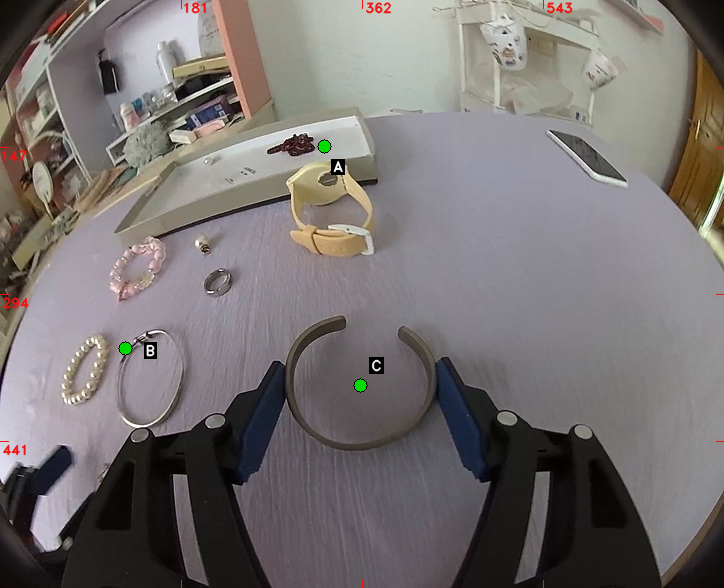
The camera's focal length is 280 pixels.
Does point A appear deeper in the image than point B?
yes

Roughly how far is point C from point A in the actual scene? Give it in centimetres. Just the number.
27.9

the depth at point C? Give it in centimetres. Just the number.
12.5

